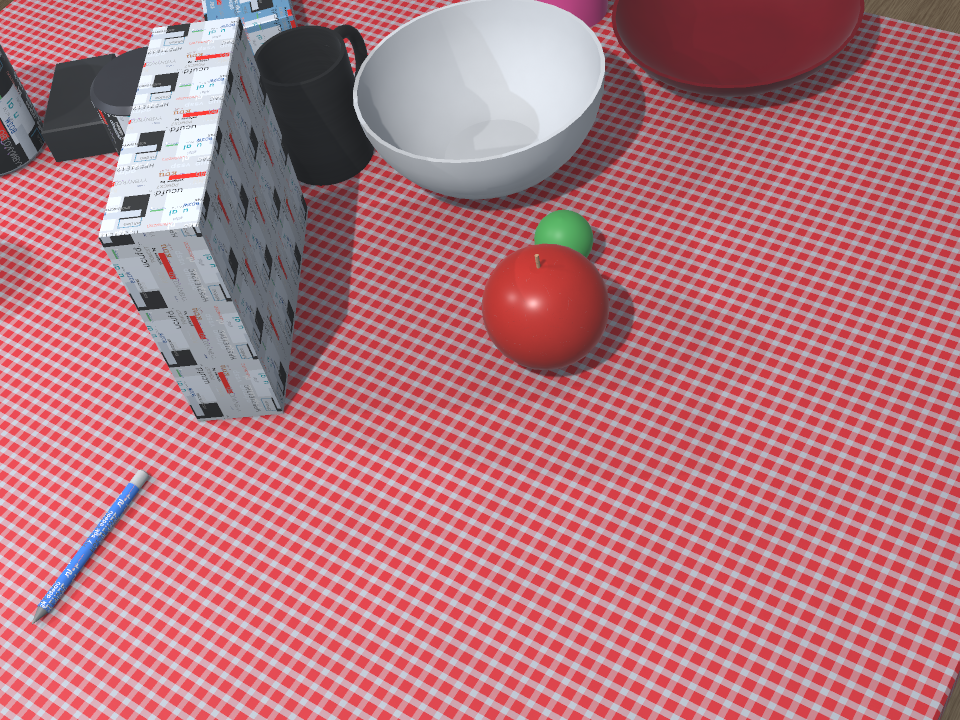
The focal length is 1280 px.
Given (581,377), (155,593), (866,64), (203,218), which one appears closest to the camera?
(203,218)

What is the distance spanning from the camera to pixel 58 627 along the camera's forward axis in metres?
0.757

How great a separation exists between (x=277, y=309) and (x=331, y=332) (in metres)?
0.046

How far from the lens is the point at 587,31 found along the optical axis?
914 mm

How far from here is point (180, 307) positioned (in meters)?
0.752

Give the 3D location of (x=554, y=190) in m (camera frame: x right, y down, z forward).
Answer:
(0.054, -0.122, 0.926)

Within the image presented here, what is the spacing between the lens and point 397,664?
70.9 centimetres

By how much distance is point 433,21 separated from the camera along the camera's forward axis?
95.9cm

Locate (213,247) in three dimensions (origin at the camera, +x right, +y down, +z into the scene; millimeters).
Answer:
(-150, -63, 723)

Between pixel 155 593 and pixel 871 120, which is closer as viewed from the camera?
pixel 155 593

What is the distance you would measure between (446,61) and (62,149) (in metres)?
0.316

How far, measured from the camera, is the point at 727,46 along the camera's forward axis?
3.250ft

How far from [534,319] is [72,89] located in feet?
1.606

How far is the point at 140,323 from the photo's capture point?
0.905 m

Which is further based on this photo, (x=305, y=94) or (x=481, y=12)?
(x=481, y=12)

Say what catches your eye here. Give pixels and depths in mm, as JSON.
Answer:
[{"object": "box", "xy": [209, 220], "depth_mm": 720}, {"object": "block", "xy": [75, 112], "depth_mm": 1017}]

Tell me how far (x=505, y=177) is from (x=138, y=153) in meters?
0.245

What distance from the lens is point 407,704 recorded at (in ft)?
2.274
